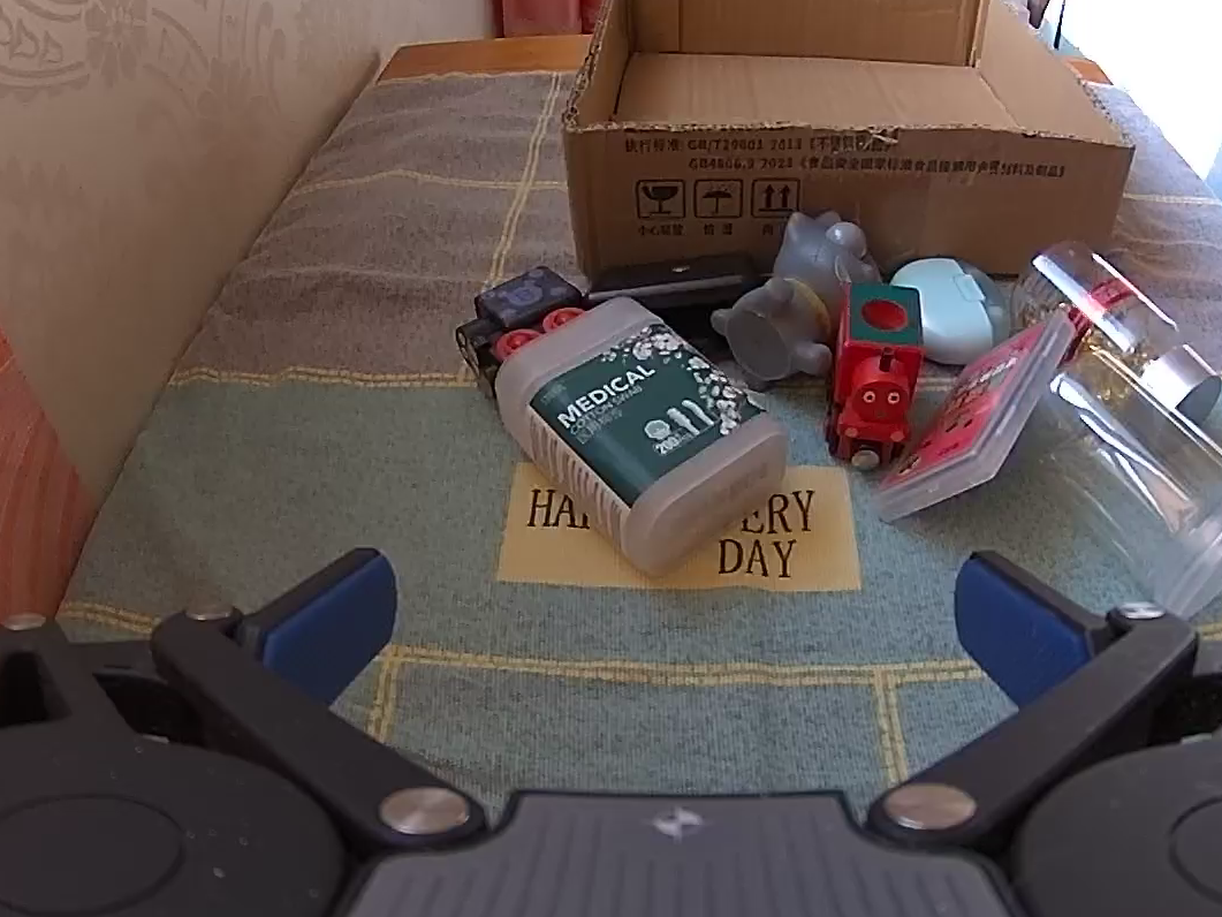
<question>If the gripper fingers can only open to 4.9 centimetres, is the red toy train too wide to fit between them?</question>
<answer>no</answer>
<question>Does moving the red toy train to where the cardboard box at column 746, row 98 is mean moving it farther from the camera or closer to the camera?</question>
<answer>farther</answer>
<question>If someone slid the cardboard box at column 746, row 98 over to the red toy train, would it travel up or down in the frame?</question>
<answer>down</answer>
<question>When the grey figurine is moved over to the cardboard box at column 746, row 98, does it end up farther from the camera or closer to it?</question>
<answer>farther</answer>
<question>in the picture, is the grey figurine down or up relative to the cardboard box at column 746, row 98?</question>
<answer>down</answer>
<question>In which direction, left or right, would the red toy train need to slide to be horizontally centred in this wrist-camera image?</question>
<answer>left</answer>
